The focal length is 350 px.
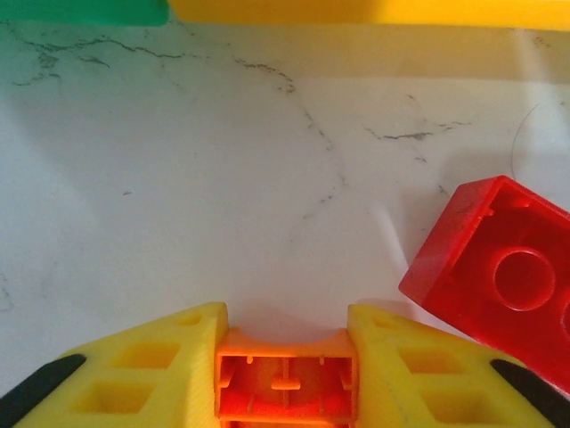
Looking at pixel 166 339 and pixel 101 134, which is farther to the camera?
pixel 101 134

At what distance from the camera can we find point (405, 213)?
0.094 metres

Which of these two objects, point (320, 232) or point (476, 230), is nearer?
point (476, 230)

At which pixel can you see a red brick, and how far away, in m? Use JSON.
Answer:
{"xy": [494, 276], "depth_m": 0.072}

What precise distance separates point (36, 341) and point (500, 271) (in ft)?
0.398

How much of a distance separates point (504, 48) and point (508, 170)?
3.3 centimetres

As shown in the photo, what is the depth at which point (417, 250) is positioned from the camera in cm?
9.4

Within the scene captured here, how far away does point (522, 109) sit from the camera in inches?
3.65

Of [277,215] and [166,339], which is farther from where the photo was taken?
[277,215]

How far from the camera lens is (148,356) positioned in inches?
2.85

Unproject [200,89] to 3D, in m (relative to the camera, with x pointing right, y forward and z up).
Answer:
(-0.023, 0.097, 0.034)

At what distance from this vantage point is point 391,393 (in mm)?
58

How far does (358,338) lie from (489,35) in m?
0.087

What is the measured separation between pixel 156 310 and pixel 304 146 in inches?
2.41

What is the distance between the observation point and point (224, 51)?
0.097m

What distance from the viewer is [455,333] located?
9.2cm

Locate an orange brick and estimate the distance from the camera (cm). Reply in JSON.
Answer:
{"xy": [287, 382], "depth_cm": 8.1}

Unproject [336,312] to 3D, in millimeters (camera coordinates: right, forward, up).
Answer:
(14, 94, -27)

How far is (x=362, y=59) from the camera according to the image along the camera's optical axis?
95mm
